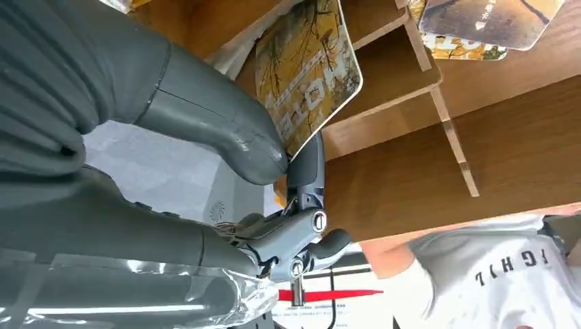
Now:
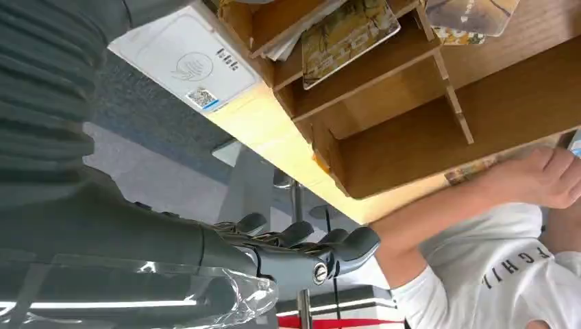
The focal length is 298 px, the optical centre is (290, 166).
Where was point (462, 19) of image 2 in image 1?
[478, 26]
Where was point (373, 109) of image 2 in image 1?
[354, 132]
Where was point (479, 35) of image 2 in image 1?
[500, 48]
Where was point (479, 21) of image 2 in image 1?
[501, 29]
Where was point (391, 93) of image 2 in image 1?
[377, 116]
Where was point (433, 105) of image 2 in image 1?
[432, 132]
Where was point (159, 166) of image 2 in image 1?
[152, 140]
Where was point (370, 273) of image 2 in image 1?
hidden
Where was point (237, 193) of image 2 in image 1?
[231, 170]
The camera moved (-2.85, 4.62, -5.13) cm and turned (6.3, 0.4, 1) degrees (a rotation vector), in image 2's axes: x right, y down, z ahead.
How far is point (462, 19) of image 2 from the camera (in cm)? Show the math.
In image 1: (478, 26)
Lens distortion: small
Corrected for the turn = (478, 26) rotated by (-6.3, -0.4, -1) degrees = (465, 62)
Parallax in y = 62 - 19 = 43 px
Pixels from centre = 62 - 166 = -104 px
Depth = (focal length × move down - pixels from centre × move ahead) / parallax = (298 × 4.62 - (-104) × (-5.13)) / 43 = (1376.76 - 533.52) / 43 = 843.24 / 43 = 19.6 cm
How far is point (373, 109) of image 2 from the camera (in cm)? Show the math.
In image 1: (354, 132)
Lens distortion: small
Corrected for the turn = (354, 132) rotated by (-6.3, -0.4, -1) degrees = (351, 164)
Parallax in y = 164 - 109 = 55 px
Pixels from centre = 164 - 166 = -2 px
Depth = (focal length × move down - pixels from centre × move ahead) / parallax = (298 × 4.62 - (-2) × (-5.13)) / 55 = (1376.76 - 10.26) / 55 = 1366.5 / 55 = 24.8 cm
